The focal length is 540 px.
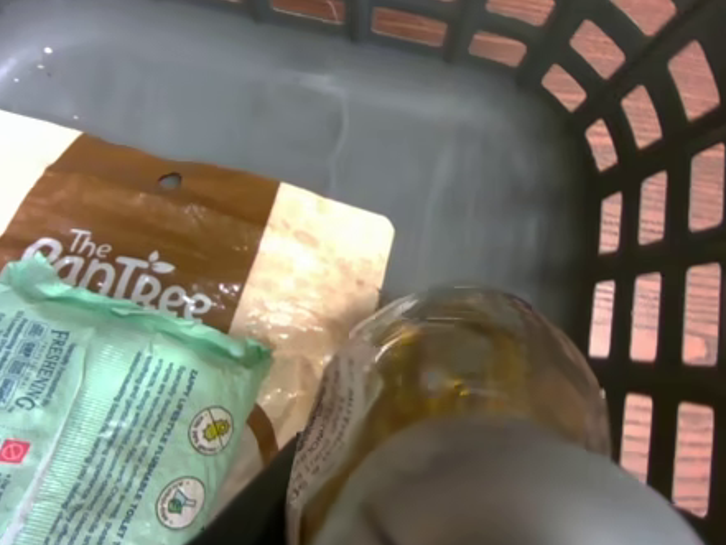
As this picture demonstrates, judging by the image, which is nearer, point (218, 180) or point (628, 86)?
point (628, 86)

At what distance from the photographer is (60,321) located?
149 millimetres

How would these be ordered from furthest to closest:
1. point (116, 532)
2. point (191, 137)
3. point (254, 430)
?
point (191, 137), point (254, 430), point (116, 532)

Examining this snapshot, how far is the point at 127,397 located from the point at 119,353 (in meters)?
0.012

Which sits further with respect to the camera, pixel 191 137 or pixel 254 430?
pixel 191 137

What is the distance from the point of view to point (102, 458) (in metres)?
0.145

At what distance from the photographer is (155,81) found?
206 millimetres

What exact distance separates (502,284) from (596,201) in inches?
1.84

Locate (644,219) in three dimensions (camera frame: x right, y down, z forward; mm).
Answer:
(90, -17, 161)

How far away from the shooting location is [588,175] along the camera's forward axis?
194 mm

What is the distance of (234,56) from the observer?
0.677ft

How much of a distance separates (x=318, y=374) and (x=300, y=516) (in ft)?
0.392

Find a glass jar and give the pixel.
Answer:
(453, 387)

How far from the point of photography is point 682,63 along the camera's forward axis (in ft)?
0.459

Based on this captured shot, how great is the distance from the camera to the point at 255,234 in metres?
0.187

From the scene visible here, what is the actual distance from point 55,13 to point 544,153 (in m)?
0.184

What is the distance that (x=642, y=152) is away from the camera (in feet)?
0.533

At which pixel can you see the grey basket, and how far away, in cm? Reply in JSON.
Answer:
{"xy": [725, 224], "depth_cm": 12.6}

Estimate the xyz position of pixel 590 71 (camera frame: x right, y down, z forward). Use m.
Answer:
(0.076, -0.067, 0.170)
